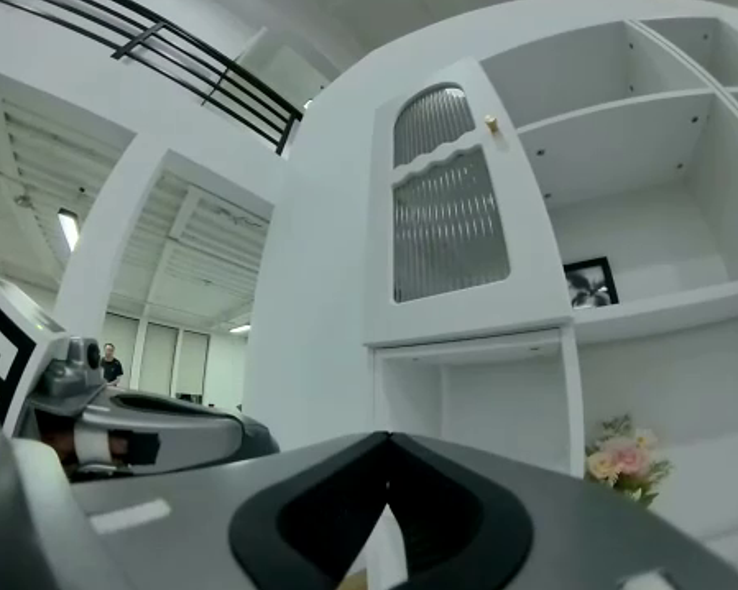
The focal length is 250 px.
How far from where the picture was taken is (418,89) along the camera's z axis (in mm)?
510

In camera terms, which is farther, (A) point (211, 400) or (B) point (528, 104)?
(A) point (211, 400)

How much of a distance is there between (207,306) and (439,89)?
4.811 meters

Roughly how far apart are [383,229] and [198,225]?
2.366 metres

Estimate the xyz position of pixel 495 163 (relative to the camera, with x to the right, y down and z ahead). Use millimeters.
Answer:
(186, -201, 323)

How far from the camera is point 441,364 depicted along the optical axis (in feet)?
1.506

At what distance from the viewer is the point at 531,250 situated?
259 mm

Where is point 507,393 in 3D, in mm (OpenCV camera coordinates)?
(274, 195, 426)

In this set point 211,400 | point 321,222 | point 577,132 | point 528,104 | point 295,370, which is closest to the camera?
point 577,132

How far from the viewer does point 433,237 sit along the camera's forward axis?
1.219 feet

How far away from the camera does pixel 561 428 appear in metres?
0.337

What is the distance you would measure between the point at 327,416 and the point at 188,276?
333.8cm

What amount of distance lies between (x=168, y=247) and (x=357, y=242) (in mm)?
2446

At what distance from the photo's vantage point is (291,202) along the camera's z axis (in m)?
1.444

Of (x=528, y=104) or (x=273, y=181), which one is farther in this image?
(x=273, y=181)

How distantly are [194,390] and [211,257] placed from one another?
4592 mm

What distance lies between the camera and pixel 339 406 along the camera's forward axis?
0.726 metres

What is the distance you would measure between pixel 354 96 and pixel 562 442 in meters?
1.962

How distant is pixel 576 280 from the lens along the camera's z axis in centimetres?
39.8

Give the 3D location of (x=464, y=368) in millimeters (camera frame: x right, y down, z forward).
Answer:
(207, 161, 499)

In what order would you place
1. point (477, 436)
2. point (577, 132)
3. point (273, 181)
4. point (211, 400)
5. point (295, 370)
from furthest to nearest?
point (211, 400), point (273, 181), point (295, 370), point (477, 436), point (577, 132)

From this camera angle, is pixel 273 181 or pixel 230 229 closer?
pixel 273 181

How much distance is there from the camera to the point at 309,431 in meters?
0.787
